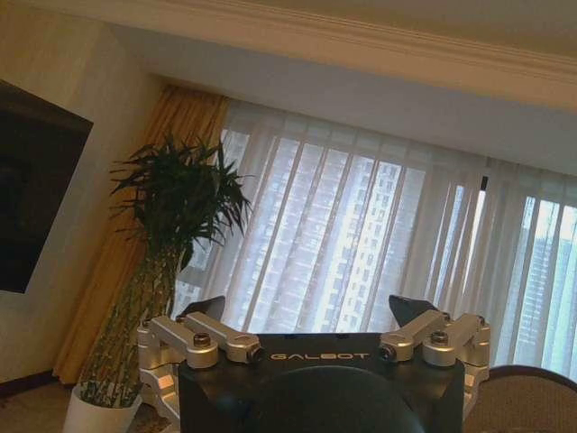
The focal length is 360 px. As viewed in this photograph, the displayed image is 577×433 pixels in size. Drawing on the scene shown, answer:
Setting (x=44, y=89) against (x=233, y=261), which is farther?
(x=233, y=261)

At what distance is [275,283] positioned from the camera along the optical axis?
2.51 m

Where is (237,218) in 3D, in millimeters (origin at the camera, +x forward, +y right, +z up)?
(2182, -317, 20)

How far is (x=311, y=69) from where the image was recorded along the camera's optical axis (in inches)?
74.67

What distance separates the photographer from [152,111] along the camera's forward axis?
267.4 cm

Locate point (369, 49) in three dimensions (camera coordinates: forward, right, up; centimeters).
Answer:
(177.0, 40.1, 86.7)

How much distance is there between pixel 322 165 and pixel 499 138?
114.8 centimetres

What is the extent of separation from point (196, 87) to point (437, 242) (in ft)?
6.71

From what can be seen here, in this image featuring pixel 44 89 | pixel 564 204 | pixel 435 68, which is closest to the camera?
pixel 435 68

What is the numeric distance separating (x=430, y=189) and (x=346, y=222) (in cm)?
64.3

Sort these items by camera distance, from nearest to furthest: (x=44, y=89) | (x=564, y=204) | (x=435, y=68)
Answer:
(x=435, y=68) → (x=44, y=89) → (x=564, y=204)

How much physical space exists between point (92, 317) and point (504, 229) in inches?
114.83

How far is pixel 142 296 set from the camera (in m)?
1.81

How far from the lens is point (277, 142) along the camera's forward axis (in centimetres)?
272.0

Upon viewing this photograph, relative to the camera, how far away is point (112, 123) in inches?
91.51

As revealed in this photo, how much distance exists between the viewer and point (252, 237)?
2597 mm

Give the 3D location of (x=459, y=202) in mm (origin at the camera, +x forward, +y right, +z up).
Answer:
(2497, 1201, 138)

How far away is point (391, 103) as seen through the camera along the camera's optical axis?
200.3cm

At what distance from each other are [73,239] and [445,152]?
8.606ft

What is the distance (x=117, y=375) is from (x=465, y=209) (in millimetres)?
2393

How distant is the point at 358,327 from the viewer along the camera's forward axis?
7.764 feet

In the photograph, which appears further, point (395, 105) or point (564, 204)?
point (564, 204)
